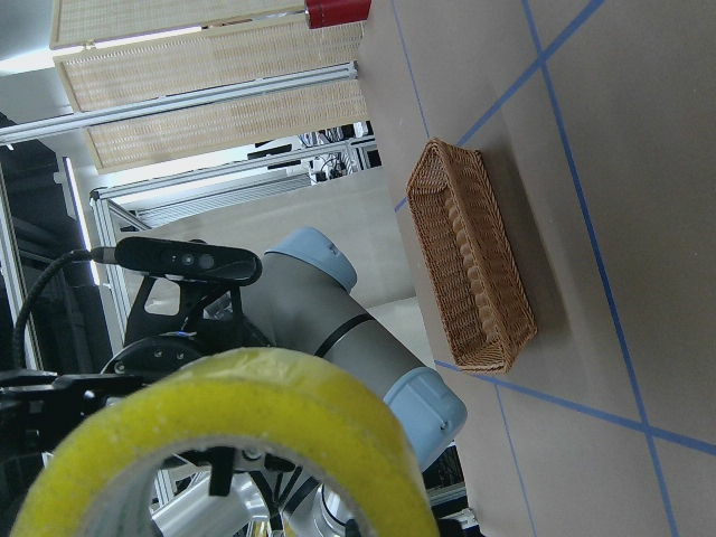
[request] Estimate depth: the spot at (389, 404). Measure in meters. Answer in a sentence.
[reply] The distance between the lens and the spot at (389, 404) is 0.386 m.
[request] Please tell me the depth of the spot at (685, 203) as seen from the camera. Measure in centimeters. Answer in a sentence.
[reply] The camera is separated from the spot at (685, 203) by 40.0 cm.
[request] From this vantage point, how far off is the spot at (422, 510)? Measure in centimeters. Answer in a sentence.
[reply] The z-distance from the camera to the spot at (422, 510) is 9.7 cm.
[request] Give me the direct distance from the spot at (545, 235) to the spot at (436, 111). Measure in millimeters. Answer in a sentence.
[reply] The spot at (545, 235) and the spot at (436, 111) sit about 335 mm from each other.
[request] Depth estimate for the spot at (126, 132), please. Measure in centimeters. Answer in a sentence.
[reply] In this image, the depth of the spot at (126, 132) is roughly 169.5 cm.
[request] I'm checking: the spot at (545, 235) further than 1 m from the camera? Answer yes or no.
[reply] No.
